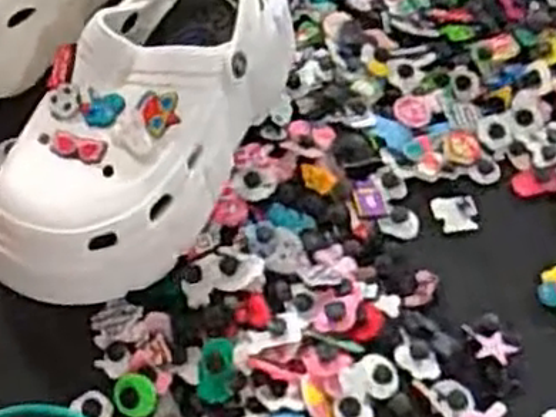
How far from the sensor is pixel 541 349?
0.580 metres

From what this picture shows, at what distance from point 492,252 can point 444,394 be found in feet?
0.352

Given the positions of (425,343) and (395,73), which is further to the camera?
(395,73)

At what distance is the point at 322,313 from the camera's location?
1.800 feet

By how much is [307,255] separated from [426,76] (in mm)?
172

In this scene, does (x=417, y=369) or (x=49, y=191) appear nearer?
(x=49, y=191)

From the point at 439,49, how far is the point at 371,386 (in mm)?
263

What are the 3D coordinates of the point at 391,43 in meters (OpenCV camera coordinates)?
(0.080, -0.119, 0.668)

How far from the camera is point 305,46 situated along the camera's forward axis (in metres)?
0.662

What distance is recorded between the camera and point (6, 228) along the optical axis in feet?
1.629

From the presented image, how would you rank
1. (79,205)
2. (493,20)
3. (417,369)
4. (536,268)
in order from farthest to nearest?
(493,20) → (536,268) → (417,369) → (79,205)

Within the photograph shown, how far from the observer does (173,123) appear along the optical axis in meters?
0.507

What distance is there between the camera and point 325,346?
53.9 cm

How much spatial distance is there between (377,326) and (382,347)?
0.043 ft

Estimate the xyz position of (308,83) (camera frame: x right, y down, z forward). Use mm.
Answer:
(21, -87, 643)

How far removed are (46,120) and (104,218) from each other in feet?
0.242

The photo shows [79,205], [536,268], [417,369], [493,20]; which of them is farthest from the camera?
[493,20]

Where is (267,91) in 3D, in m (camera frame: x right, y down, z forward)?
(-0.007, -0.075, 0.593)

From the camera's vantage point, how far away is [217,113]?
53.4 centimetres

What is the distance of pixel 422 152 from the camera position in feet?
2.077

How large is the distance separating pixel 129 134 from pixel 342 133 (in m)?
0.175

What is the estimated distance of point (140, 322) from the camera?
540 mm

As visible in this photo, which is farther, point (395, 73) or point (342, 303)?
point (395, 73)
